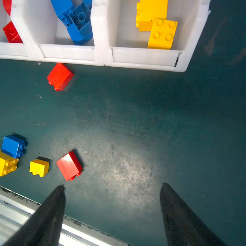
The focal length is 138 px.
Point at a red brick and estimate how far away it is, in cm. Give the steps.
Location: (59, 76)
Opposite edges: (53, 85), (66, 67)
Apparent size = sqrt((66 - 53)**2 + (85 - 67)**2) = 22 px
Physical size ~ 4.0 cm
Depth = focal length * physical size / apparent size = 138 * 4.0 / 22 = 25.1 cm
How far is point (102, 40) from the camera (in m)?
0.19
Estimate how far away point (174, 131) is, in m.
0.23
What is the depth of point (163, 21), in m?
0.19
